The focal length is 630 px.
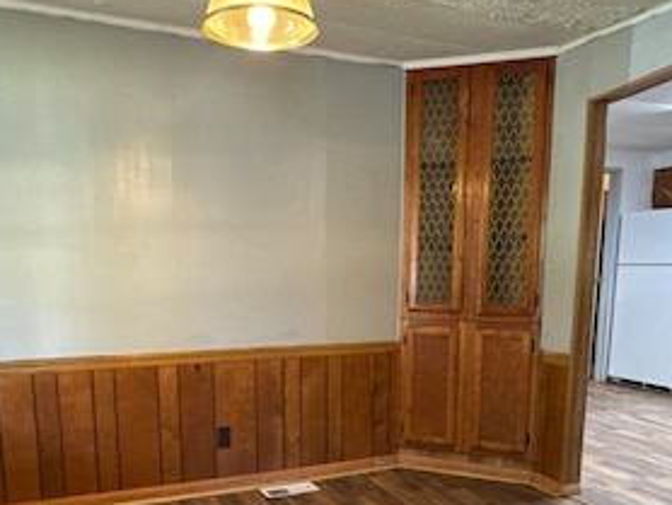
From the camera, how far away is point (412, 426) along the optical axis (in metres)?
4.01

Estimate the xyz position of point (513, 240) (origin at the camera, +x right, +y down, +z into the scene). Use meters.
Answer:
(1.07, -0.03, 3.89)

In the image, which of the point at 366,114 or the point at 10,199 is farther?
the point at 366,114

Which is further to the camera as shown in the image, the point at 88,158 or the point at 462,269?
the point at 462,269

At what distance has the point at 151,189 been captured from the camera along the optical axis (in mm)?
3480

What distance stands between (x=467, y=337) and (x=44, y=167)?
2.56m

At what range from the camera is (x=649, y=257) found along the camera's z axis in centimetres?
686

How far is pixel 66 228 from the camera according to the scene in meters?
3.29

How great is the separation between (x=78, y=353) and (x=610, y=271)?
6062 mm

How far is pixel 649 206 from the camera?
750 cm

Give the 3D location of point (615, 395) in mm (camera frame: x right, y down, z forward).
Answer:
(2913, 1538, 6426)

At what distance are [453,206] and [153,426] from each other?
2.24 meters

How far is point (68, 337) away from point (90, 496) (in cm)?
88

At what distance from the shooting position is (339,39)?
3.71 meters

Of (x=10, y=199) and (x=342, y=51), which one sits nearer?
(x=10, y=199)

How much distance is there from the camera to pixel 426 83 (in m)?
4.13

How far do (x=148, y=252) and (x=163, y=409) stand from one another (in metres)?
0.88

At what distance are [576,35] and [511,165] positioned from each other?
0.73m

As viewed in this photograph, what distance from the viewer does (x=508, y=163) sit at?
155 inches

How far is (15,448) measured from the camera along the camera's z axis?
3.10 meters

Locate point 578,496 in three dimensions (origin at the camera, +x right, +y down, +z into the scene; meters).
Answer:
(1.42, 1.44, 3.47)
